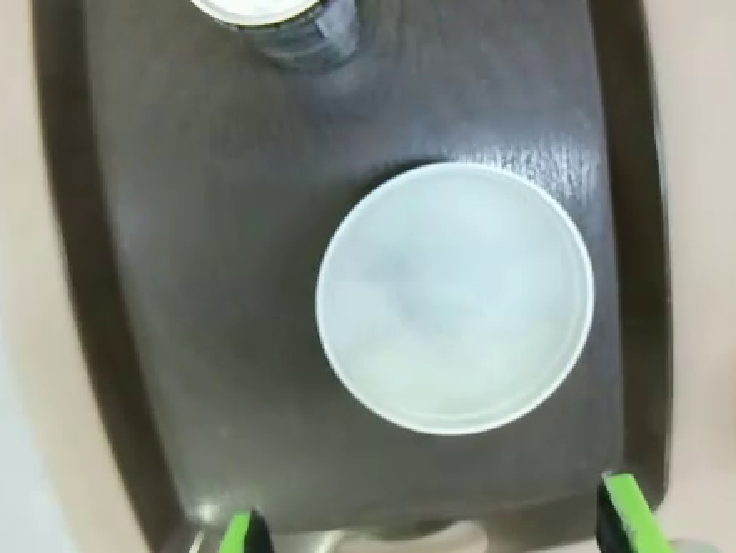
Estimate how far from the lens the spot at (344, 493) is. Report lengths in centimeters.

That's 31.1 cm.

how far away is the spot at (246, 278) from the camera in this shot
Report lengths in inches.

It's roughly 11.3 in from the lens.

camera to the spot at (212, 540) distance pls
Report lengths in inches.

12.5 in, roughly.

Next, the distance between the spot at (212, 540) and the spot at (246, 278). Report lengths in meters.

Approximately 0.156 m.

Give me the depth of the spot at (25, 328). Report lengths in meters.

0.296 m, roughly.

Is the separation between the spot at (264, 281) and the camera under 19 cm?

no

